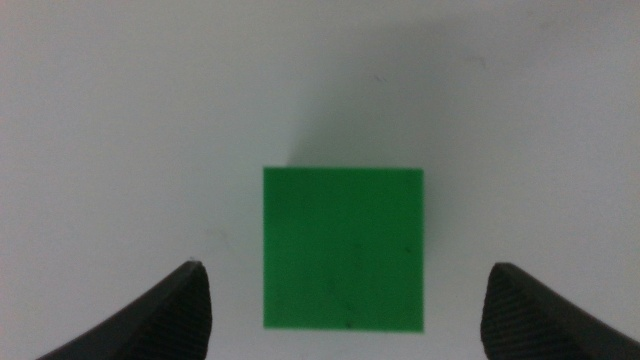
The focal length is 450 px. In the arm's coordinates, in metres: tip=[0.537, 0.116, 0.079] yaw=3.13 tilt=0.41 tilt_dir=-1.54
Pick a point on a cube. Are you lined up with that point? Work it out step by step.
Cube: at (342, 248)
Spot straight below the gripper: (340, 294)
Error right in the image ≈ 0.001 m
Error up in the image ≈ 0.014 m
Image right, in the arm's axes = (cos(yaw), sin(yaw)) = (cos(3.13), sin(3.13)) = (-1.000, 0.012)
Image up, in the arm's axes = (-sin(yaw), cos(yaw)) = (-0.012, -1.000)
Move = error right * image right + error up * image up = 0.001 * (-1.000, 0.012) + 0.014 * (-0.012, -1.000) = (-0.001, -0.014) m
Target = tip + move = (0.537, 0.116) + (-0.001, -0.014) = (0.536, 0.102) m
Length of the move = sqrt((-0.001)^2 + (-0.014)^2) = 0.014 m
Lined up (within 0.02 m)? 0.014 < 0.02, so yes
